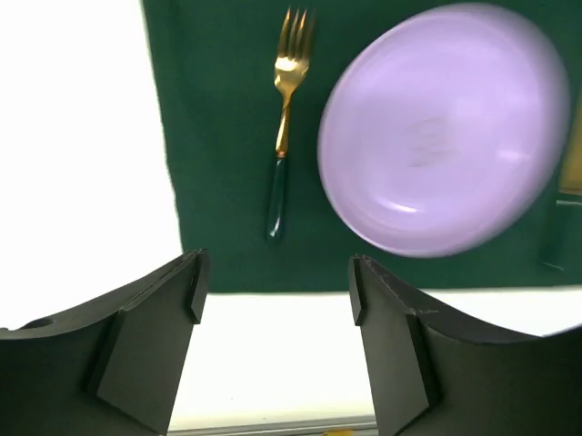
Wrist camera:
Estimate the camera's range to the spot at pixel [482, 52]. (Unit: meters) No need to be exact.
The spot at pixel [482, 52] sits about 0.29 m away.

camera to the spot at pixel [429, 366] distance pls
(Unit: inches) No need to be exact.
3 in.

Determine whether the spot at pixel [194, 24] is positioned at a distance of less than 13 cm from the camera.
no

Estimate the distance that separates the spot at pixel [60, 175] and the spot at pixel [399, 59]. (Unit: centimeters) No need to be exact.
About 30 cm.

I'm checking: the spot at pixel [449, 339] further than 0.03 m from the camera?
yes

